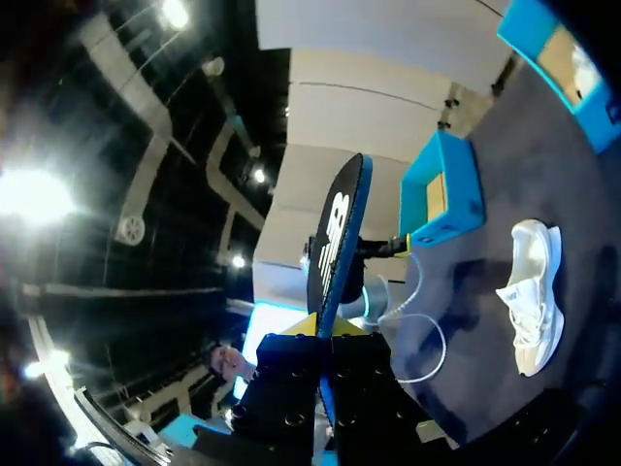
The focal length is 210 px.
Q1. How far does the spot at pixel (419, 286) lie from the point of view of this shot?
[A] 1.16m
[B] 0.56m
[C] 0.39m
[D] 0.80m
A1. D

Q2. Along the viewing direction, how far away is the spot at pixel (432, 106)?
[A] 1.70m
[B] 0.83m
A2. A

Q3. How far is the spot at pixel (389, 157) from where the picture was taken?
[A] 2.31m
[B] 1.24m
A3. A

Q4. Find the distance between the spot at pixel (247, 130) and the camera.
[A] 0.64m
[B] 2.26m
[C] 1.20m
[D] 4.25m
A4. D

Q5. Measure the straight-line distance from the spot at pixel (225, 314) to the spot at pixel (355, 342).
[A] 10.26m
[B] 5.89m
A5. B

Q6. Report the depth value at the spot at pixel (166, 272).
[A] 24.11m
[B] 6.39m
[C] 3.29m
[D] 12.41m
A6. C

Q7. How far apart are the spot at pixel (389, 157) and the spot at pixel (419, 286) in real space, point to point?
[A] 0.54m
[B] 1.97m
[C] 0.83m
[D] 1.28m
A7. B

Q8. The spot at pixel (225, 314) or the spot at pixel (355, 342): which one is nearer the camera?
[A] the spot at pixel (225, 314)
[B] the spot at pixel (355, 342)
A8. B

